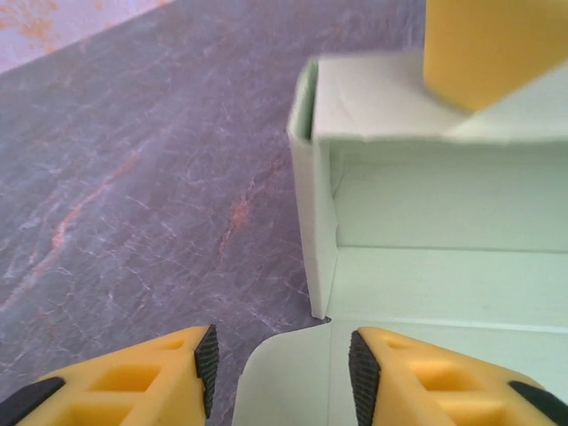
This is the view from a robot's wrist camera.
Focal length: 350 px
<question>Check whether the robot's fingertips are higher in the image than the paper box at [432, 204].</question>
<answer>No.</answer>
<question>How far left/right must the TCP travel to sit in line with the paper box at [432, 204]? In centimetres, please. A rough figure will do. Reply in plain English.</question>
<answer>Just about 6 centimeters right.</answer>
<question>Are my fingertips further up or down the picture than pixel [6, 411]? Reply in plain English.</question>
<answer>In the picture, the fingertips appear further up.</answer>
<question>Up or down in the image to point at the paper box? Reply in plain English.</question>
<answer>It has to go up to point at the paper box.</answer>
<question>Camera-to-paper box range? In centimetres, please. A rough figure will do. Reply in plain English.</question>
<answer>The camera is 15 centimeters from the paper box.</answer>
